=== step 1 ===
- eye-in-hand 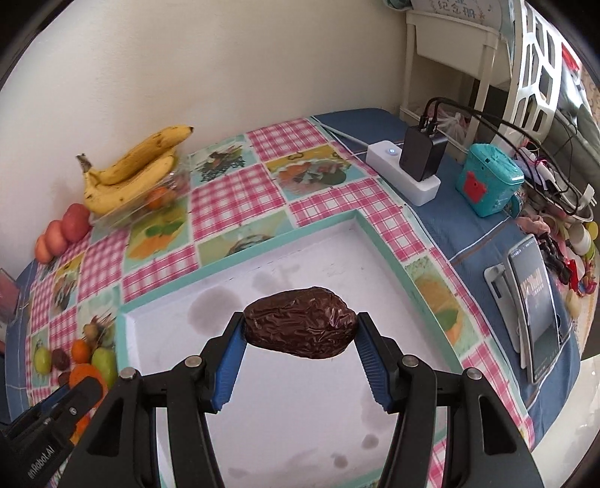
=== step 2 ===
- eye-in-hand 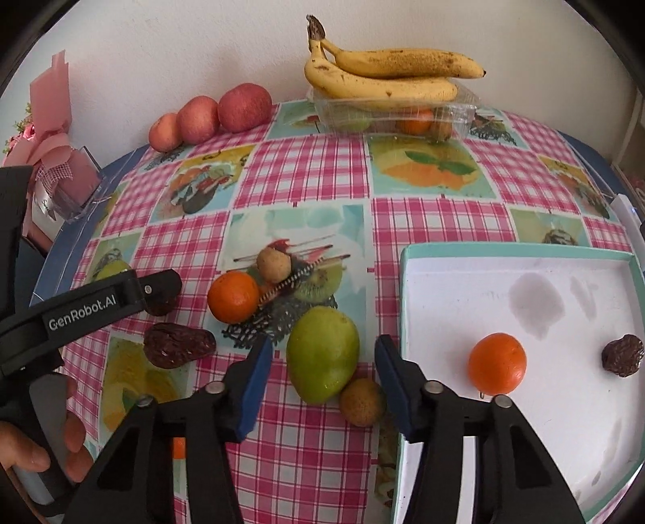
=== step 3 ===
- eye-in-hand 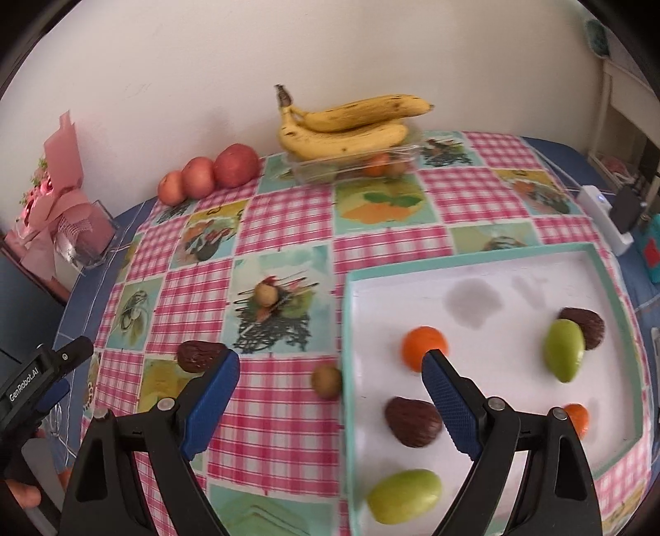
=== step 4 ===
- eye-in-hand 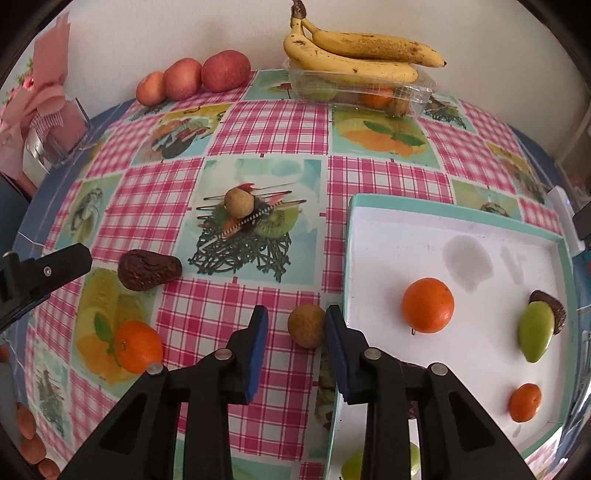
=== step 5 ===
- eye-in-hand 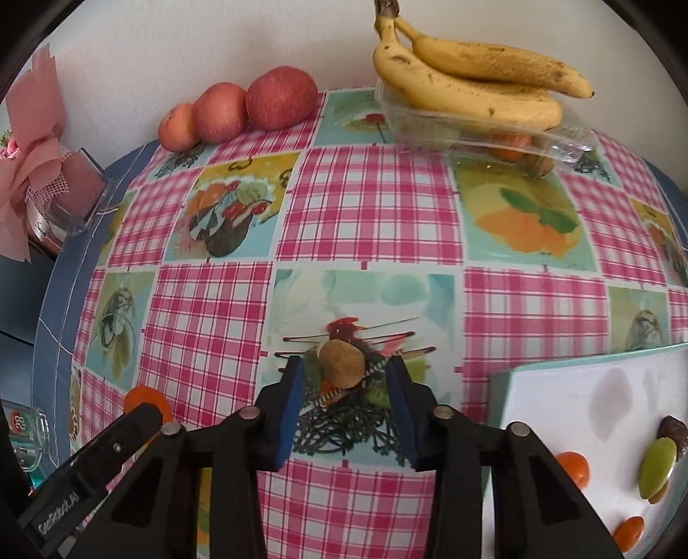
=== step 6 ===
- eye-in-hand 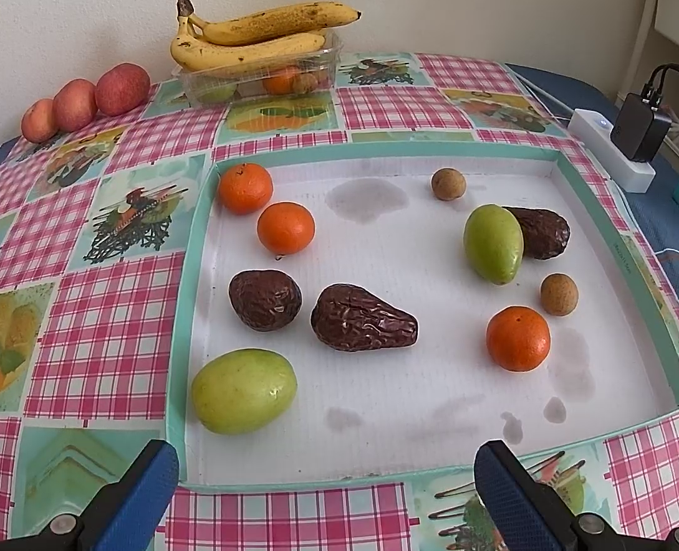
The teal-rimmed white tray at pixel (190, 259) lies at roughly 0.219 m from the camera.
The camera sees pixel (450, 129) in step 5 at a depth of 0.142 m.
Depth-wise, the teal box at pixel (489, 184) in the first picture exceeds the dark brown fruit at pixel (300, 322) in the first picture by 0.113 m.
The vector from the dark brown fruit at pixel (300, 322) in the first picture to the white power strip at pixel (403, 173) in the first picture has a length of 0.256 m.
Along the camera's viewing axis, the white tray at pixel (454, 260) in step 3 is 0.201 m out.
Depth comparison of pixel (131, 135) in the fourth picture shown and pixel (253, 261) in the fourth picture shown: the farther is pixel (131, 135) in the fourth picture shown.
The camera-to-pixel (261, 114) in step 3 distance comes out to 0.363 m.
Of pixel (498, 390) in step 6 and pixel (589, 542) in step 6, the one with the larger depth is pixel (498, 390) in step 6.
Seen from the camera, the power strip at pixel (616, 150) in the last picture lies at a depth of 0.307 m.
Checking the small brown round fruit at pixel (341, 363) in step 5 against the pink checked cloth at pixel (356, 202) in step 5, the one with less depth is the small brown round fruit.
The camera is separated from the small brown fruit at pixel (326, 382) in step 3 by 0.177 m.
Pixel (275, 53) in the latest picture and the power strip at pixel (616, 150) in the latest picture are 0.364 m apart.
